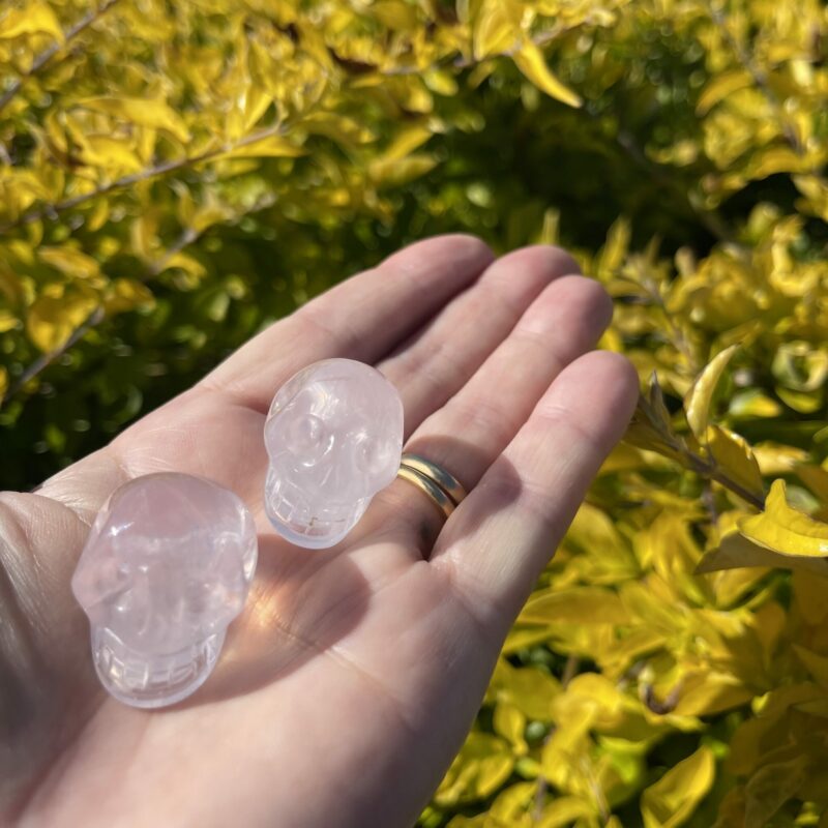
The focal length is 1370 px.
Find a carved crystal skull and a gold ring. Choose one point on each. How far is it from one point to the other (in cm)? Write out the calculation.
Carved crystal skull: at (165, 585), depth: about 23.3 cm
Gold ring: at (436, 476), depth: about 26.3 cm
Difference in the image plane: about 4.9 cm
Depth difference = 26.3 - 23.3 = 3.0 cm
Distance = sqrt(difference in the image plane^2 + depth difference^2) = sqrt(4.9^2 + 3.0^2) = 5.7 cm
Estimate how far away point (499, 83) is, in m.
0.385
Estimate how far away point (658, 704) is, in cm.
24.3
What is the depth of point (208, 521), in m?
0.234
